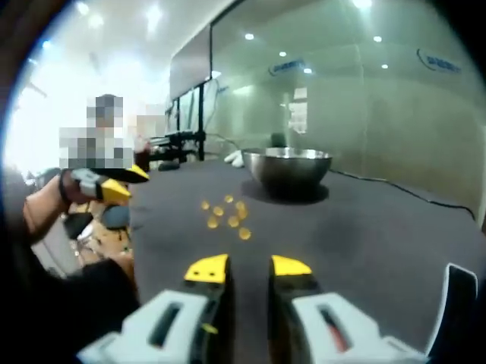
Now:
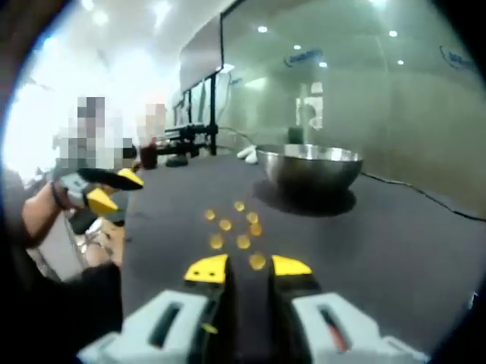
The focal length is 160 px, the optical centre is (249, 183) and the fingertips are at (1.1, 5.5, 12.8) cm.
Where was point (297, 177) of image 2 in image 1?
[277, 175]
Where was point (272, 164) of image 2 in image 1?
[255, 163]
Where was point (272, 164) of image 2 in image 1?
[255, 164]
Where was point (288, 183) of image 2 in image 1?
[270, 180]
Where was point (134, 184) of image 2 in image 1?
[142, 178]
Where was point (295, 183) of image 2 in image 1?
[275, 180]
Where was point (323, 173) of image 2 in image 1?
[298, 169]
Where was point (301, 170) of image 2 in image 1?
[280, 168]
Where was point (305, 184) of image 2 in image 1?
[284, 181]
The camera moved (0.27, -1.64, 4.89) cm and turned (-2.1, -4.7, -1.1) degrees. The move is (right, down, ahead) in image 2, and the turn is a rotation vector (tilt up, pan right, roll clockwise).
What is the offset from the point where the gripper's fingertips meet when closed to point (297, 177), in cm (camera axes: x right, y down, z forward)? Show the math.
In image 1: (277, 175)
Lens distortion: small
Without the rotation = (277, 175) rotated by (2.1, 4.7, 1.1) degrees = (291, 170)
Shift in y = 170 - 177 = -7 px, too small to triangulate
Estimated depth: about 21.3 cm
Right of the camera: about 6.6 cm
Down from the camera: about -0.8 cm
From the fingertips = (right, down, depth) - fingertips = (6.6, -0.8, 21.3) - (1.1, 5.5, 12.8) = (5.5, -6.3, 8.5) cm
Between the fingers? no
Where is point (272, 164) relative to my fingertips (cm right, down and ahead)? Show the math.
In image 1: (255, 163)
Lens distortion: small
Without the rotation = (255, 163) rotated by (2.1, 4.7, 1.1) degrees = (269, 157)
Shift in y = 157 - 164 = -7 px, too small to triangulate
Estimated depth: about 22.9 cm
Right of the camera = (x - centre x) * depth / focal length = (272 - 249) * 22.9 / 160 = 3.3 cm
Down from the camera = (y - centre y) * depth / focal length = (164 - 183) * 22.9 / 160 = -2.7 cm
From the fingertips = (right, down, depth) - fingertips = (3.3, -2.7, 22.9) - (1.1, 5.5, 12.8) = (2.2, -8.2, 10.1) cm
Between the fingers? no
